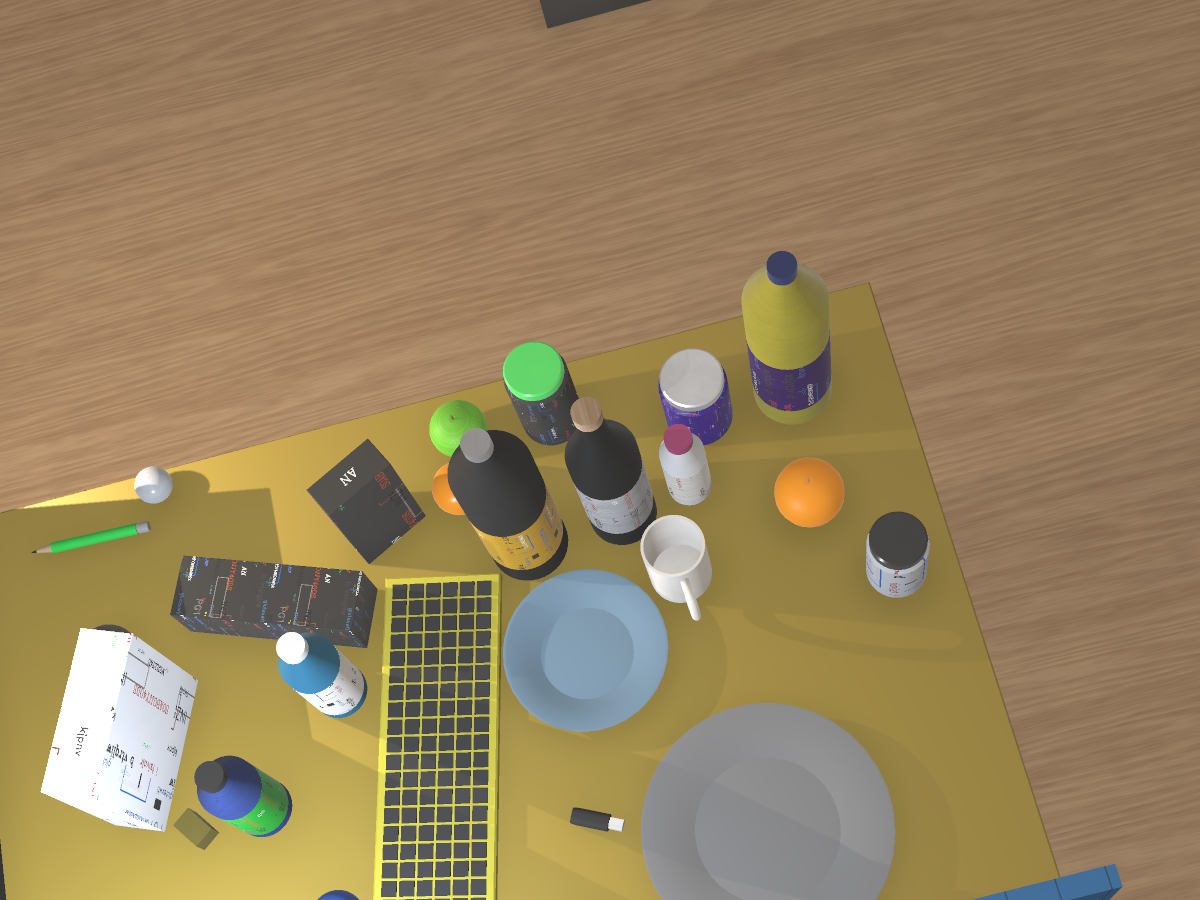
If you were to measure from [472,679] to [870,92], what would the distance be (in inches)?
53.73

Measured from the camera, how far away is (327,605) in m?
1.973

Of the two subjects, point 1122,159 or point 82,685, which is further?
point 1122,159

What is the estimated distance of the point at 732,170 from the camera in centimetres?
289.4

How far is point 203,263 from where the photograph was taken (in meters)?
2.961

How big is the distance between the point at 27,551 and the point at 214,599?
0.914 feet

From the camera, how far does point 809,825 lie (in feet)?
6.191

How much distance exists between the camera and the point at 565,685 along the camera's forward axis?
197.4 cm

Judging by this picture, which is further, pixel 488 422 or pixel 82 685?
pixel 488 422

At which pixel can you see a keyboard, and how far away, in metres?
(439, 739), 1.958 metres

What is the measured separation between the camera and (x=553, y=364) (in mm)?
1958

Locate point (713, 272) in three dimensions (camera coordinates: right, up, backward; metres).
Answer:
(0.176, 0.275, -2.835)

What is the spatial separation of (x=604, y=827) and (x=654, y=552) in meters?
0.299

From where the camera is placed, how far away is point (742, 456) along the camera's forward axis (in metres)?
2.046

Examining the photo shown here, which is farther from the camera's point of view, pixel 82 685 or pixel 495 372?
pixel 495 372

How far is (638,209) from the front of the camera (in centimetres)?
289.1

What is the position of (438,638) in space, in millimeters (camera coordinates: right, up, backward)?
(-176, -206, -1999)

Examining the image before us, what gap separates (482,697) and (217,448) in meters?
1.021
